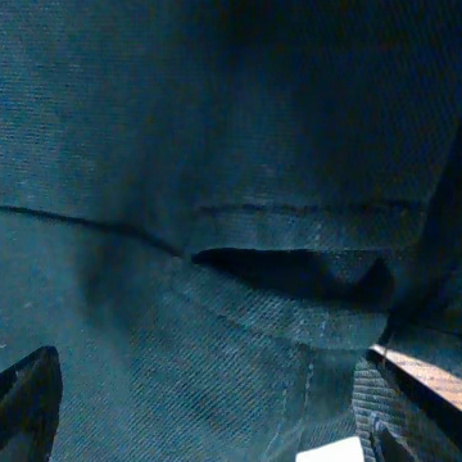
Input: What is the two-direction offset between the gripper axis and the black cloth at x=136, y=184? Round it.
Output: It's 0.02 meters left and 0.04 meters up in the gripper's frame.
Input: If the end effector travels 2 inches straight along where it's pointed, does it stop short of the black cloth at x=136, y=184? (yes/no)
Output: no
